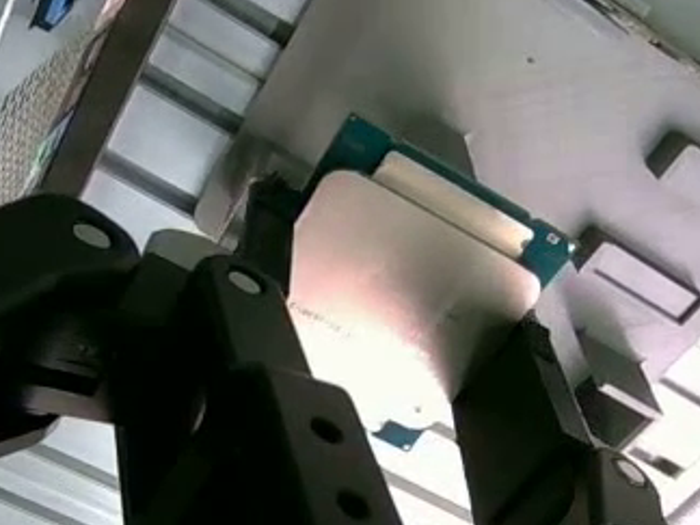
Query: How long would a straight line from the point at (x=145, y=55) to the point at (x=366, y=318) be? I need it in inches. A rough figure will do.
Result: 8 in.
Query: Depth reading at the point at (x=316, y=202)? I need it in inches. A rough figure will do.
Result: 6 in.
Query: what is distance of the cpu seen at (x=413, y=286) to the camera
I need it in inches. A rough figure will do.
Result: 6 in.
